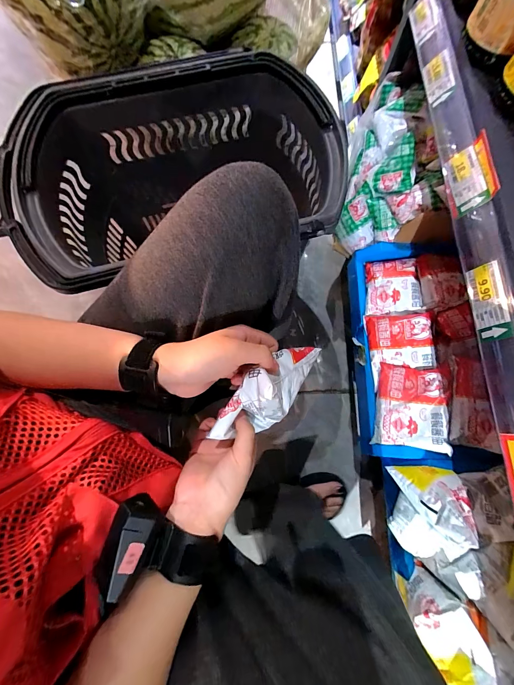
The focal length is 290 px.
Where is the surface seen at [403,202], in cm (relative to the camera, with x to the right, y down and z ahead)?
(25.9, -24.7, 51.1)

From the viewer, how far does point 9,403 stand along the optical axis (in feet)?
0.868

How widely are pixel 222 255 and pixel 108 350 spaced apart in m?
0.130

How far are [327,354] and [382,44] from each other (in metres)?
0.807

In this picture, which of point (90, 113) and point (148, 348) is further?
point (90, 113)

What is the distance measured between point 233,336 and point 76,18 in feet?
1.997

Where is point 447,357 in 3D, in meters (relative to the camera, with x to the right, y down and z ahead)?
(0.324, 0.025, 0.489)

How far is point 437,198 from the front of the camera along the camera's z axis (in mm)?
492

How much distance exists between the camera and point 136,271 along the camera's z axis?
0.263 meters

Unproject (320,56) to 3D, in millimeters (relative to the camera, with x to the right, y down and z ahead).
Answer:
(231, -1035, 1045)

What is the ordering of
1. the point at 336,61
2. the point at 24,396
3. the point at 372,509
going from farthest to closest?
the point at 336,61 > the point at 372,509 > the point at 24,396

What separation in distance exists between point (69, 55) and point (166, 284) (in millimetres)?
557

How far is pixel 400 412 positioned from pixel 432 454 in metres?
0.074

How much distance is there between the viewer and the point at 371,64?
30.42 inches

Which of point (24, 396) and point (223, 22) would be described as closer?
point (24, 396)

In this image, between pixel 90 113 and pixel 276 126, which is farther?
pixel 276 126

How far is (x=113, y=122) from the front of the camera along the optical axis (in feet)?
1.690

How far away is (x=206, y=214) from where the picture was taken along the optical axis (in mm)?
232

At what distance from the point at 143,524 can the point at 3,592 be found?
0.268 feet

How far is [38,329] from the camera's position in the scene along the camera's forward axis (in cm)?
27.7

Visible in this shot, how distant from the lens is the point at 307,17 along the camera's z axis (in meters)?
0.578

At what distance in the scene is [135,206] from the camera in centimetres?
64.4

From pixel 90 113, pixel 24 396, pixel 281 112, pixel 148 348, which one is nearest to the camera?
pixel 148 348
